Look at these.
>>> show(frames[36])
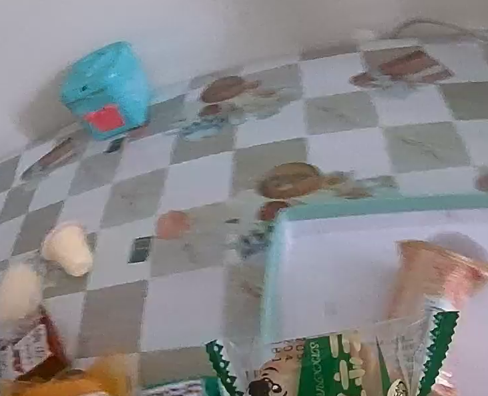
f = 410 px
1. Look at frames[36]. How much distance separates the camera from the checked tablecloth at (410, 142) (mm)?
323mm
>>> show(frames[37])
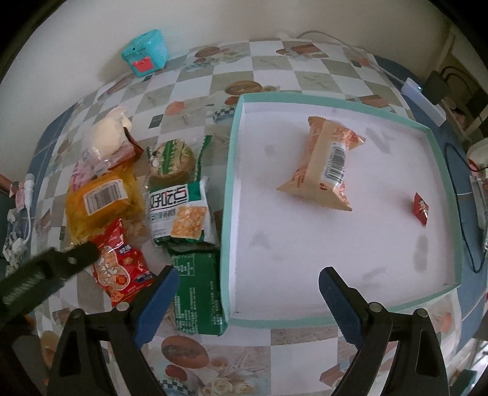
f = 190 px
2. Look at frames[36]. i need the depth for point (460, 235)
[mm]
252mm
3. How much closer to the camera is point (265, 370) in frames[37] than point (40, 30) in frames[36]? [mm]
306mm
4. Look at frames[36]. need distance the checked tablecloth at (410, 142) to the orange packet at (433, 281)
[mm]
161mm
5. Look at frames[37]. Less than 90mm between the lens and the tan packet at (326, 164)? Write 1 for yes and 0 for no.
0
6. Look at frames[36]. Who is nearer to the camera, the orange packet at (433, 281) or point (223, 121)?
The orange packet at (433, 281)
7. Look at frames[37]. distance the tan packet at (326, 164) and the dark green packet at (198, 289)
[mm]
144mm
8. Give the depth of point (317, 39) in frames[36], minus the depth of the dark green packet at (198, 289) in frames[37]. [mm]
315mm
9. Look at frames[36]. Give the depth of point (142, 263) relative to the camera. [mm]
327mm
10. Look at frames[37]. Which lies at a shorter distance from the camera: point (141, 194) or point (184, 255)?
Point (184, 255)
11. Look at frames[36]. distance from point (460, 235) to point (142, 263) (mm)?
243mm
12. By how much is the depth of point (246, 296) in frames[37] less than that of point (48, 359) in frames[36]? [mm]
121mm
